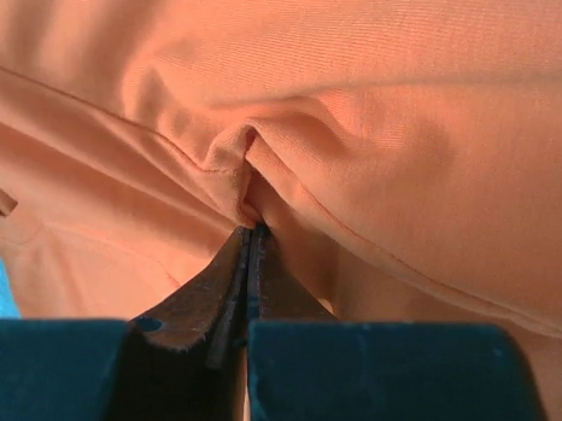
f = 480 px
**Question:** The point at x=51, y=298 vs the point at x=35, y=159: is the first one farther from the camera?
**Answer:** Yes.

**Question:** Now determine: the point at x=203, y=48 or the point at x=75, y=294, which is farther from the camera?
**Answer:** The point at x=75, y=294.

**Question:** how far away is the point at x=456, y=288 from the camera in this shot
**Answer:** 10.3 cm.

